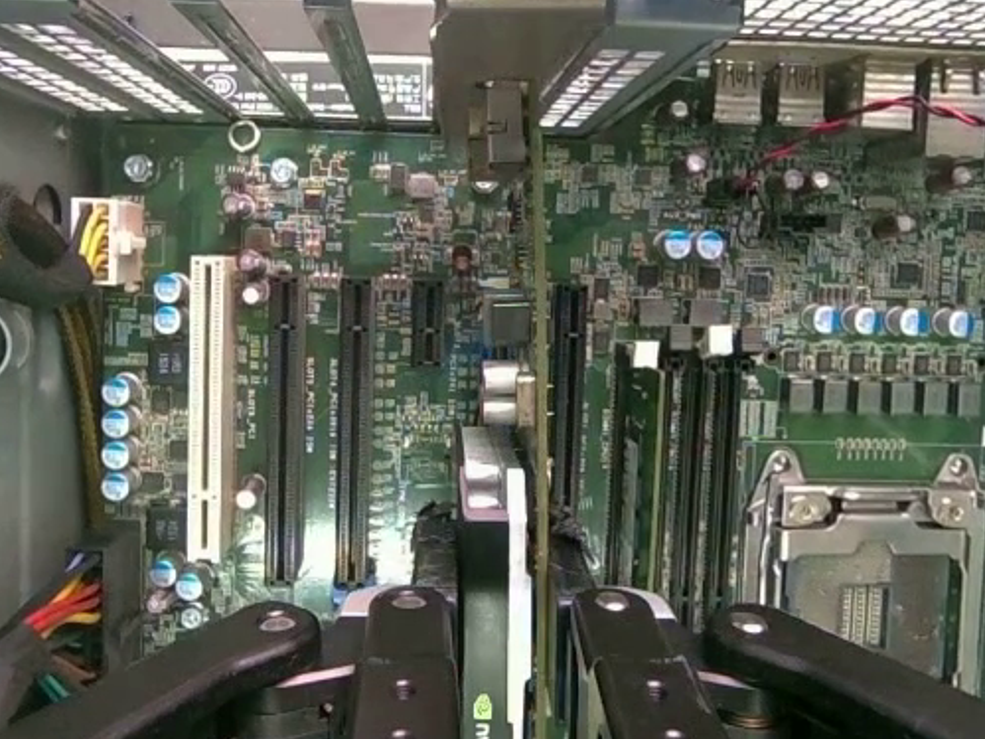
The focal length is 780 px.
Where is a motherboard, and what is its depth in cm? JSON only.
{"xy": [796, 323], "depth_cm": 23.3}
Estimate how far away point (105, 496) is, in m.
0.223
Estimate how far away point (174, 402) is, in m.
0.228
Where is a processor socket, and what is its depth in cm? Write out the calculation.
Location: (879, 564)
Opposite edges: (743, 563), (984, 574)
Span in the image = √((984 − 743)² + (574 − 563)²) = 241 px
Actual span ≈ 7.7 cm
Depth = focal length × actual span / span in the image = 780 × 7.7 / 241 = 24.9 cm
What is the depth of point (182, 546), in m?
0.228
